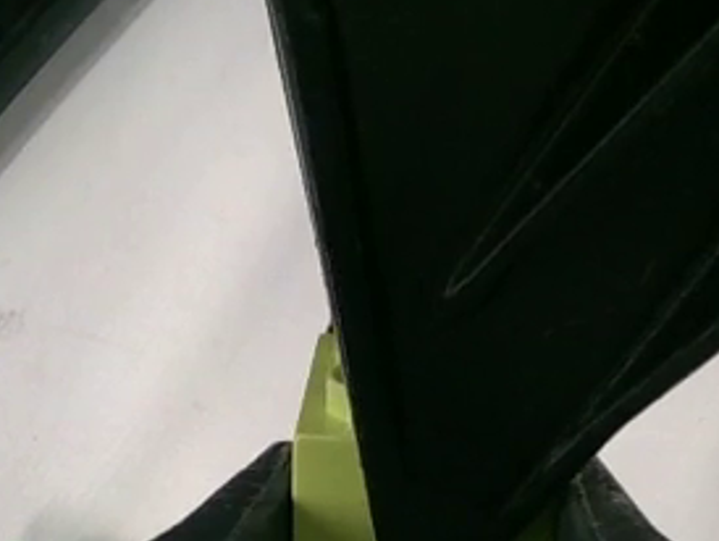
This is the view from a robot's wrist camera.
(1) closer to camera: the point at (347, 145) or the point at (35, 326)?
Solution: The point at (347, 145).
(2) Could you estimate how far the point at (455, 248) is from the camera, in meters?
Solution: 0.096 metres.
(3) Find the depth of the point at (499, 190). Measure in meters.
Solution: 0.093 metres.
